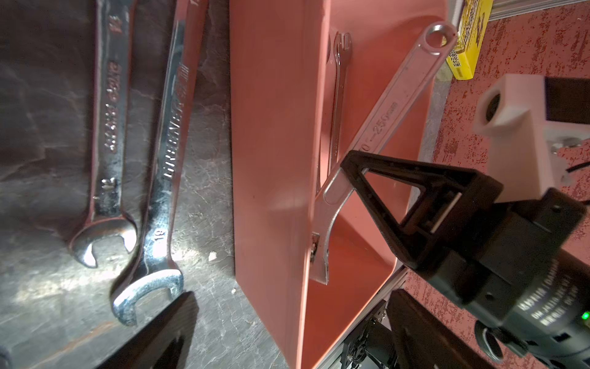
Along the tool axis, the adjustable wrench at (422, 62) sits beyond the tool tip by 0.105 m.
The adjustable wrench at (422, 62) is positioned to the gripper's right.
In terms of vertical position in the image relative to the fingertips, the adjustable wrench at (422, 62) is further up.
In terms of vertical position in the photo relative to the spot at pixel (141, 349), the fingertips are further up.
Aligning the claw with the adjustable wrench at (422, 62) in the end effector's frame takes 0.093 m to the right and 0.093 m up.
